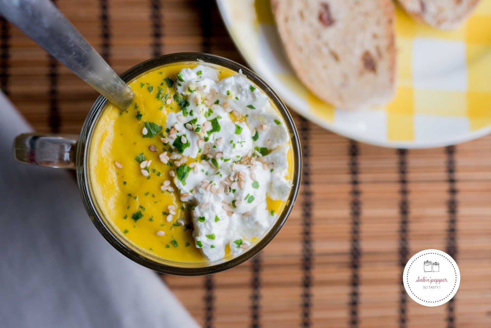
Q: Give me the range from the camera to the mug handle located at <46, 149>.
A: It's 233 millimetres away.
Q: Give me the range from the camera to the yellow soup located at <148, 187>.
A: It's 222 millimetres away.
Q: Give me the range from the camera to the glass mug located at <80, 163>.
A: It's 227 millimetres away.
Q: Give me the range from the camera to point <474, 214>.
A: It's 299 millimetres away.
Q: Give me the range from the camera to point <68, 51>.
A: It's 178 millimetres away.
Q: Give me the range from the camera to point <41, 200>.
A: It's 273 millimetres away.
